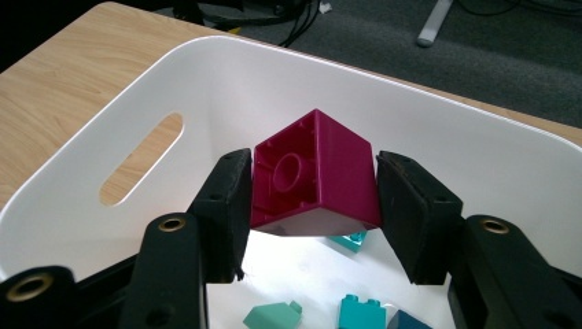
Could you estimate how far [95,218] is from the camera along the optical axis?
195mm

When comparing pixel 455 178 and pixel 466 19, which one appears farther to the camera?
pixel 466 19

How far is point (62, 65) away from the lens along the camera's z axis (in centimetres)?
44.3

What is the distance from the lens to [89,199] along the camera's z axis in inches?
7.36

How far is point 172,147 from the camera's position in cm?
23.5

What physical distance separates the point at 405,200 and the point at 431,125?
0.115 meters

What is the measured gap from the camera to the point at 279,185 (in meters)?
0.097

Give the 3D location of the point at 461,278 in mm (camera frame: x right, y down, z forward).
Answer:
(40, 27, 69)

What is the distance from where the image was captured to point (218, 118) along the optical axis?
0.861ft

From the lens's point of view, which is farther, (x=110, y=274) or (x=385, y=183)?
(x=385, y=183)

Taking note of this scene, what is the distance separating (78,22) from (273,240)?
0.517 m

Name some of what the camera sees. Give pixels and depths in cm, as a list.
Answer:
- magenta block (316, 178): 9.0 cm

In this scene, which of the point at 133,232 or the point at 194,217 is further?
the point at 133,232

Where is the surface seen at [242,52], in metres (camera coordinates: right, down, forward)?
(-0.034, -0.078, 0.209)

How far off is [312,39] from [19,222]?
5.097 ft

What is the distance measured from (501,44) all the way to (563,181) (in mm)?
1634

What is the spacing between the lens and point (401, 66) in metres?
1.378

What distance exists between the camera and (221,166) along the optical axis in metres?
0.091
